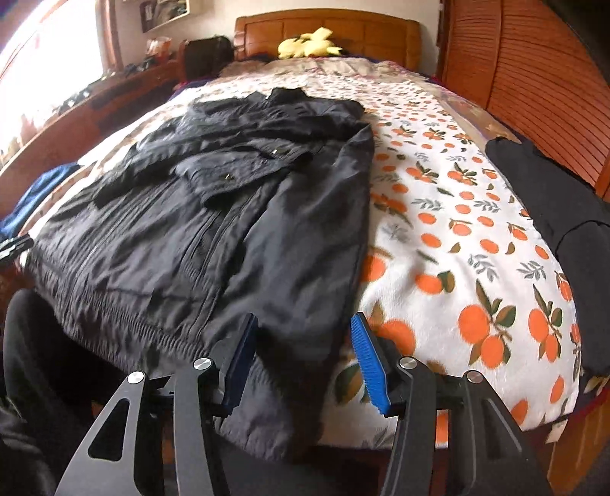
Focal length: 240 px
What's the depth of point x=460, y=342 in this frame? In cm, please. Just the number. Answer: 10.9
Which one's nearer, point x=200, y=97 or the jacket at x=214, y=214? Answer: jacket at x=214, y=214
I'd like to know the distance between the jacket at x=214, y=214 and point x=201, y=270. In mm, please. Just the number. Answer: 63
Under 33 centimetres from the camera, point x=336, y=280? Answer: yes
